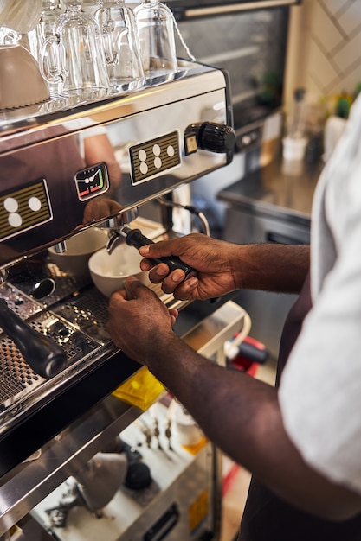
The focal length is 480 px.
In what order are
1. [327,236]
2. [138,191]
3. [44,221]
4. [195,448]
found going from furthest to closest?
[195,448], [138,191], [44,221], [327,236]

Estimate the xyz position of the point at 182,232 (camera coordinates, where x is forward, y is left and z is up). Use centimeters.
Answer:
(92, 0, 7)

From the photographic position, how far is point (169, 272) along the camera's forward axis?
0.71 metres

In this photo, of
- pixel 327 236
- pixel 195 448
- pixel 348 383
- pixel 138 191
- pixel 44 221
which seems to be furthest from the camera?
pixel 195 448

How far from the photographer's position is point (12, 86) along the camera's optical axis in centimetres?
57

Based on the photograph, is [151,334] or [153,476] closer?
[151,334]

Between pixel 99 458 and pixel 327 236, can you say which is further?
pixel 99 458

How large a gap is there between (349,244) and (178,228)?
58 cm

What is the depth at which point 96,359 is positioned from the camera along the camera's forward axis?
66cm

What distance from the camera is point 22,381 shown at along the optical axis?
24.7 inches

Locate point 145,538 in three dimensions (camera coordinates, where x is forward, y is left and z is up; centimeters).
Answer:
(106, 8, -60)

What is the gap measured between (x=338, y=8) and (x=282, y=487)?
1789 mm

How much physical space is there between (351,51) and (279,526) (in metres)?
1.69

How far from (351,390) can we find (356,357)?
0.03 meters

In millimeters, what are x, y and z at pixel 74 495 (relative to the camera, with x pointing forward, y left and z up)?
(995, 221, -468)

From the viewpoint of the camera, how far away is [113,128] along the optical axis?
2.00 feet

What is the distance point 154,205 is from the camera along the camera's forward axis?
50.6 inches

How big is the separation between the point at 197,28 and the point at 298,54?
0.66 meters

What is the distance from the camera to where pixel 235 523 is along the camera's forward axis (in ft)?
4.74

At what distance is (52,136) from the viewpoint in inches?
21.7

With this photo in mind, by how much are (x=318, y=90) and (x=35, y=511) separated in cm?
177

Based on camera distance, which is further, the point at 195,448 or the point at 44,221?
the point at 195,448

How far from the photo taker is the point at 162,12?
2.44ft
